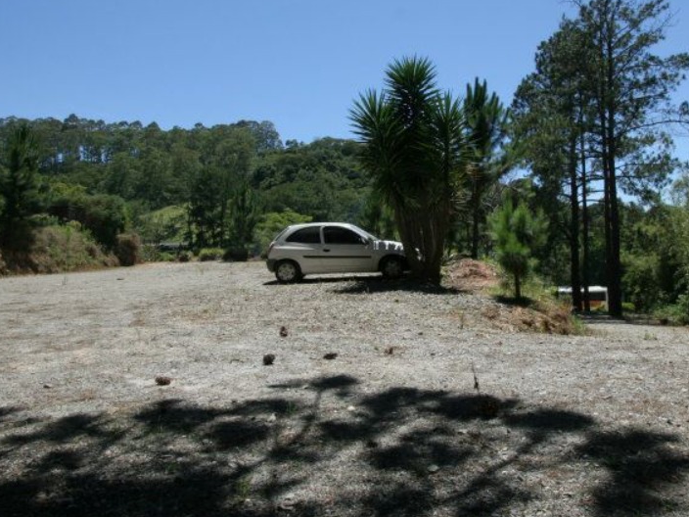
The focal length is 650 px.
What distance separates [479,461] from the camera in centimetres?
365

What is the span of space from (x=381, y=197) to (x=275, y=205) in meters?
50.2

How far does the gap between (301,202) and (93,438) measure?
59.2 metres

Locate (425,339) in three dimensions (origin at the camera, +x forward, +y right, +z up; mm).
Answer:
(8003, 1006, -986)

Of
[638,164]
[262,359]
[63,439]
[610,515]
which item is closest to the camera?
[610,515]

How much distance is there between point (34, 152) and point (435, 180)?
23.2 meters

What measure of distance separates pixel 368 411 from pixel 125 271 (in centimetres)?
2443

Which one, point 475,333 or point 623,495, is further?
point 475,333

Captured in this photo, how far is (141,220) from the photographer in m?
56.1

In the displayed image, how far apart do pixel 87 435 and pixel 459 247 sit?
68.2 ft

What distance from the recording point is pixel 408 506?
10.3 ft

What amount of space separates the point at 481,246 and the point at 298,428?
876 inches

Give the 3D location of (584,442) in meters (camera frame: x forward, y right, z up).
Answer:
(3.86, 1.45, -1.11)

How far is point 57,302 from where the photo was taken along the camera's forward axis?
1329cm

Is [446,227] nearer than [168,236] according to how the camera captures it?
Yes

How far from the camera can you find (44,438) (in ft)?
14.2

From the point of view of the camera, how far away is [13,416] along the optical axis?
4.90 meters

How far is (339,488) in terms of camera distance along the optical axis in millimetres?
3386

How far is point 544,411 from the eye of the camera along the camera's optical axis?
4.53 meters

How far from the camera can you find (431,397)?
511 cm

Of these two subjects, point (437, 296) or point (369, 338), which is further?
point (437, 296)

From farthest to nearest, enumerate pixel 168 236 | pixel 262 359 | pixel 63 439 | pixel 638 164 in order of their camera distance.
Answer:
pixel 168 236
pixel 638 164
pixel 262 359
pixel 63 439

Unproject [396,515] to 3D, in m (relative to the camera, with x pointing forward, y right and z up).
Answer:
(3.04, 0.25, -1.17)
